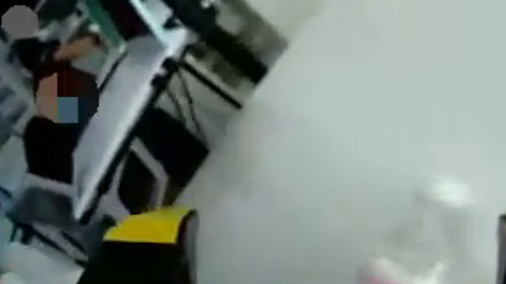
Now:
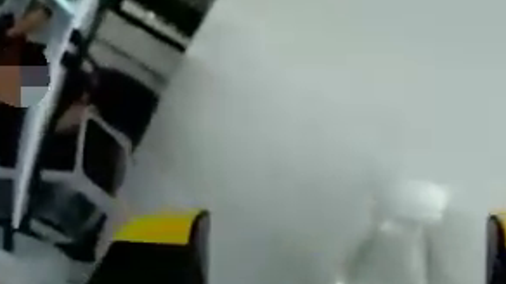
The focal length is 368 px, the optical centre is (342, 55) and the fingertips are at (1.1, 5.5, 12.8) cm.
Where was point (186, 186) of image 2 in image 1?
[247, 201]
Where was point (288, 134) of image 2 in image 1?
[346, 159]
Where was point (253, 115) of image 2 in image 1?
[316, 144]
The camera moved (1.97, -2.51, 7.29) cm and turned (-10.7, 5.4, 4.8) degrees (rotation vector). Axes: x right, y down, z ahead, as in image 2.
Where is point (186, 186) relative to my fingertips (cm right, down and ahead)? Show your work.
Match in image 1: (247, 201)
Lens distortion: large, but it mostly cancels out here
With the camera's turn undone = (247, 201) rotated by (10.7, -5.4, -4.8) degrees = (225, 137)
Shift in y = 137 - 186 = -49 px
Pixels from centre = 137 - 55 = 82 px
Depth = (focal length * move down - pixels from centre * move ahead) / shift = (368 * (-2.51) - 82 * 7.29) / (-49) = (-923.68 - 597.78) / (-49) = -1521.46 / (-49) = 31.1 cm
Right of the camera: about -14.8 cm
Down from the camera: about 12.4 cm
From the fingertips = (right, down, depth) - fingertips = (-14.8, 12.4, 31.1) - (1.1, 5.5, 12.8) = (-15.9, 6.9, 18.3) cm
Between the fingers? no
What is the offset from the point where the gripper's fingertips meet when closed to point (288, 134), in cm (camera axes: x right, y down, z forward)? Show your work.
Match in image 1: (346, 159)
Lens distortion: small
With the camera's turn undone = (346, 159) rotated by (10.7, -5.4, -4.8) degrees = (317, 89)
Shift in y = 89 - 134 = -45 px
Pixels from centre = 89 - 55 = 34 px
Depth = (focal length * move down - pixels from centre * move ahead) / shift = (368 * (-2.51) - 34 * 7.29) / (-45) = (-923.68 - 247.86) / (-45) = -1171.54 / (-45) = 26.0 cm
Right of the camera = (x - centre x) * depth / focal length = (288 - 342) * 26.0 / 368 = -3.8 cm
Down from the camera = (y - centre y) * depth / focal length = (134 - 55) * 26.0 / 368 = 5.6 cm
From the fingertips = (right, down, depth) - fingertips = (-3.8, 5.6, 26.0) - (1.1, 5.5, 12.8) = (-4.9, 0.1, 13.2) cm
Between the fingers? no
